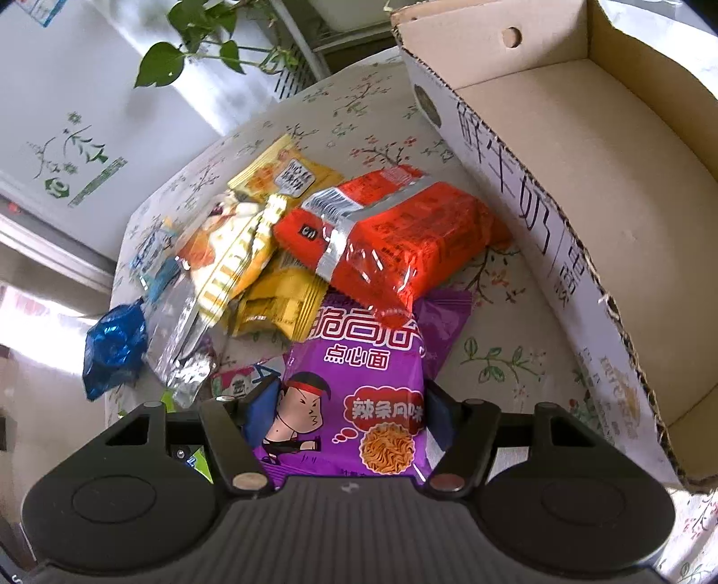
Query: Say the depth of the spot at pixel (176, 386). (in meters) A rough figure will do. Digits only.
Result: 0.19
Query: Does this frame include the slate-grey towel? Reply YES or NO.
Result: NO
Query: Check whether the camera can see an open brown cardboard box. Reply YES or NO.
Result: YES
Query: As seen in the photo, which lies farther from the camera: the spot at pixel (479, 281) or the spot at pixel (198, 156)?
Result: spot at pixel (198, 156)
